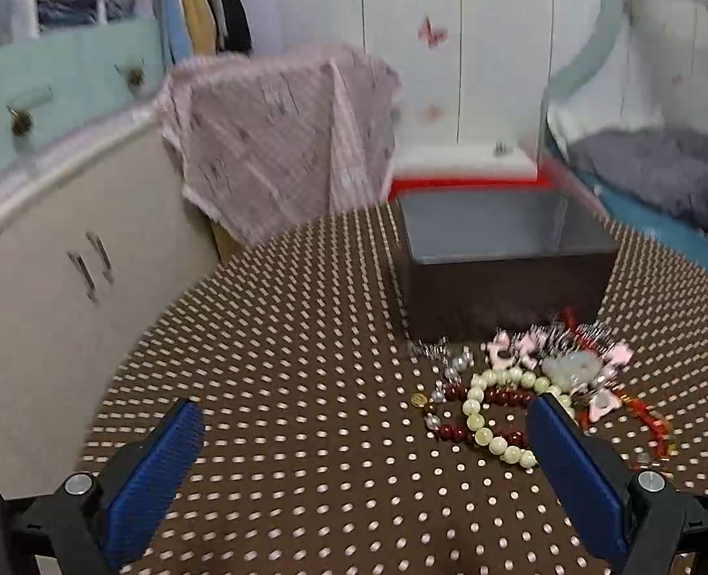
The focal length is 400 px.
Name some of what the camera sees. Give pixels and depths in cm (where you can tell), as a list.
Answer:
- dark red bead strand (497, 398)
- round bench (297, 469): 19.4 cm
- dark grey open box (505, 263): 22.1 cm

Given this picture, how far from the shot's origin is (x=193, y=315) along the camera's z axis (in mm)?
306

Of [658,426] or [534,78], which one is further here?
[534,78]

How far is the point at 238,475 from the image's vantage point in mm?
192

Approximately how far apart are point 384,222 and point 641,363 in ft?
0.898

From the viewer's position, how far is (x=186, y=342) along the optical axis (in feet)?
0.918

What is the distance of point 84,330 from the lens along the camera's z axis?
25.45 inches

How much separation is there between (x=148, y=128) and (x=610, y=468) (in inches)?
40.98

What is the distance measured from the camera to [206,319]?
301 millimetres

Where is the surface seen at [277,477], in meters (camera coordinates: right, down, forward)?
(-0.041, 0.100, 0.191)

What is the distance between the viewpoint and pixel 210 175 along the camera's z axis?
1035mm

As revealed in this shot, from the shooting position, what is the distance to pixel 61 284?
23.04 inches

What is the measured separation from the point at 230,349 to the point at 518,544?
0.220 metres

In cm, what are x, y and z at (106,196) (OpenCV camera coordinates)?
(-52.3, -19.1, 70.8)

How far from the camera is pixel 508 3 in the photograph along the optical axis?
1220mm

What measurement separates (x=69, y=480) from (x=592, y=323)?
0.306m

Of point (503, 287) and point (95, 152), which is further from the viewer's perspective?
point (95, 152)

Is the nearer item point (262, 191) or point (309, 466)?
point (309, 466)
